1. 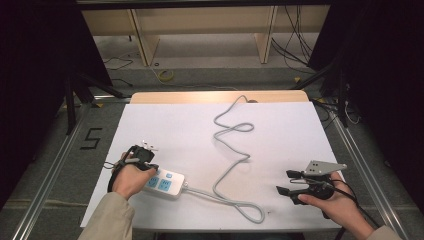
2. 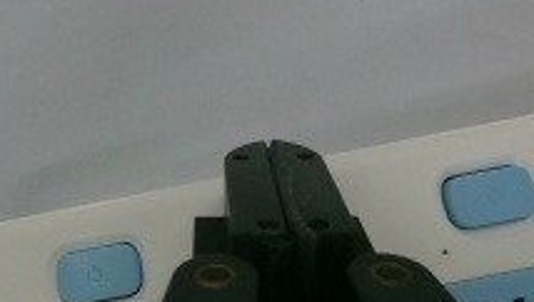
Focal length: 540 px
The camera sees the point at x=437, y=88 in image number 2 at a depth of 0.154 m.
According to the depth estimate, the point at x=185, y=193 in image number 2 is 0.118 m from the camera.
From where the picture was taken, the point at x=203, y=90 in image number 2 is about 0.153 m away.
